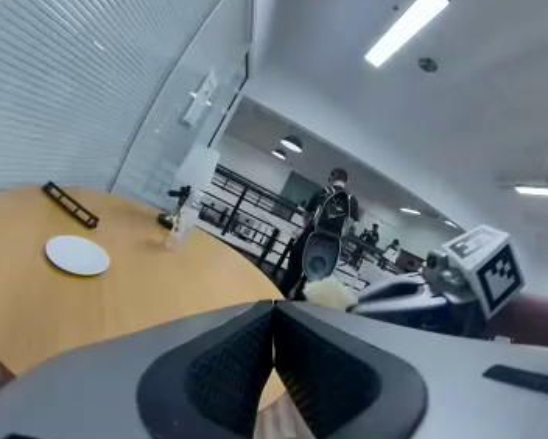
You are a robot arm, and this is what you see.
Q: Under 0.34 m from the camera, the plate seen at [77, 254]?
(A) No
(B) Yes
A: (A) No
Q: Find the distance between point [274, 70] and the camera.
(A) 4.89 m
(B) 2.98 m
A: (B) 2.98 m
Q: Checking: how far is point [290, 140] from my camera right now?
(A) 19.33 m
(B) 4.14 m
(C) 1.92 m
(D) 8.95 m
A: (B) 4.14 m
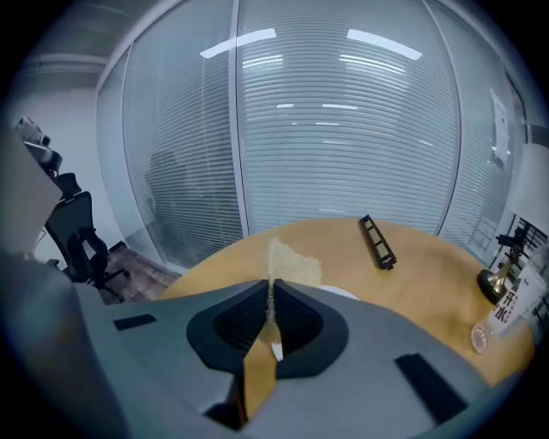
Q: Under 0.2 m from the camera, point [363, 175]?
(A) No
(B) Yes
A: (A) No
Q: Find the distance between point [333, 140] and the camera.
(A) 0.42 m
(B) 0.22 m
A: (A) 0.42 m
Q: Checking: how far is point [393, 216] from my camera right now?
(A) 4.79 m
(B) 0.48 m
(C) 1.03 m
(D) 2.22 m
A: (B) 0.48 m
